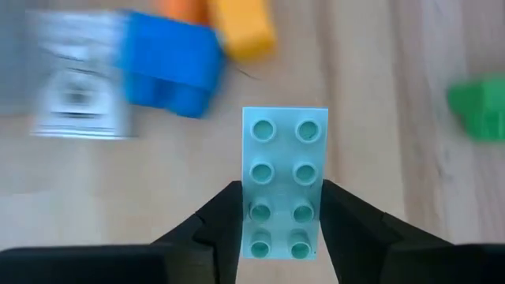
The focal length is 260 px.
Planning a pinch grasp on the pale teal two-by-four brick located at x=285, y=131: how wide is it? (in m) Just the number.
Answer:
0.031
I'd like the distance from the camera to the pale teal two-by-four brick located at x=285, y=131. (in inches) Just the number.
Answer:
3.7
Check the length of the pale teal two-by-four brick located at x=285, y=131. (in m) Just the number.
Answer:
0.060
